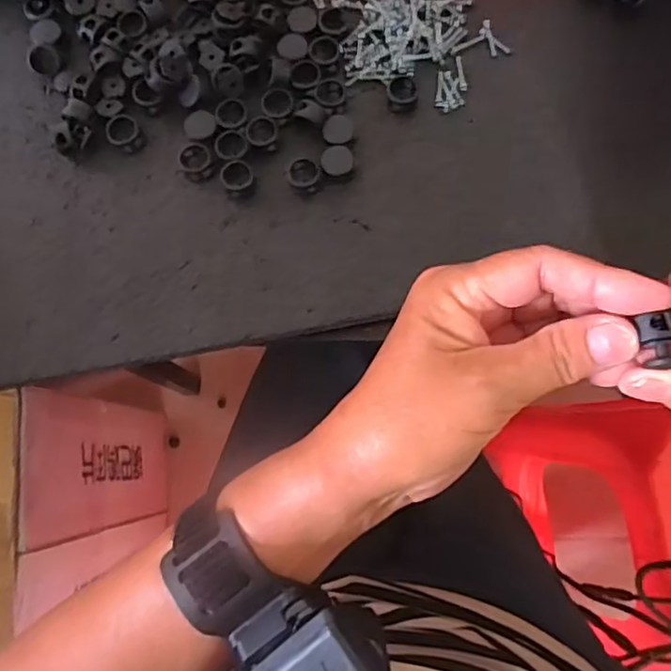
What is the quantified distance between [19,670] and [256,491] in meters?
0.12

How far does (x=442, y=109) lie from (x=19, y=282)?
0.24 metres

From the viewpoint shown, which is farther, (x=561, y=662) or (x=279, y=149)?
(x=561, y=662)

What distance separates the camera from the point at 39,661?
242 mm

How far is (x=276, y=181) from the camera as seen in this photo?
31.6 cm

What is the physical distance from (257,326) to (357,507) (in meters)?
0.11

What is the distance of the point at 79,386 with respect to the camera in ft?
3.03

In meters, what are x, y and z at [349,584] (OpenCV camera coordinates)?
(0.009, 0.156, 0.377)

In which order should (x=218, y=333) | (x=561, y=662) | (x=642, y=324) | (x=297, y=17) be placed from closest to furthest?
(x=642, y=324) < (x=218, y=333) < (x=297, y=17) < (x=561, y=662)

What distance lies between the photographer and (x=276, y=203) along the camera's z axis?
0.31 meters

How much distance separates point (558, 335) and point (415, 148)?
149mm

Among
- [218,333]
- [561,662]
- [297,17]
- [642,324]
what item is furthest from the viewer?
[561,662]

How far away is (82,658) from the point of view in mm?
237

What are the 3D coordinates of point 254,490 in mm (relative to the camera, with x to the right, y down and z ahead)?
(-31, 60, 231)

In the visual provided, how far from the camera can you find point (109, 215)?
0.31 meters

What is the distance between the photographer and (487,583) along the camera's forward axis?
1.414 feet

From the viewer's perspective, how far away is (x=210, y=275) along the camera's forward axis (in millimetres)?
303

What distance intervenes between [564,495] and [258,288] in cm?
89.0

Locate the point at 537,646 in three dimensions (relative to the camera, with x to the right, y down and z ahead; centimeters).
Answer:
(12.3, 19.0, 36.7)

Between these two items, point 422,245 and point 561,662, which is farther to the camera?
point 561,662

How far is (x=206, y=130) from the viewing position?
12.30 inches

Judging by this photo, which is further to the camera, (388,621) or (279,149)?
(388,621)

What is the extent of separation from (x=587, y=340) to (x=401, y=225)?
12.6 cm
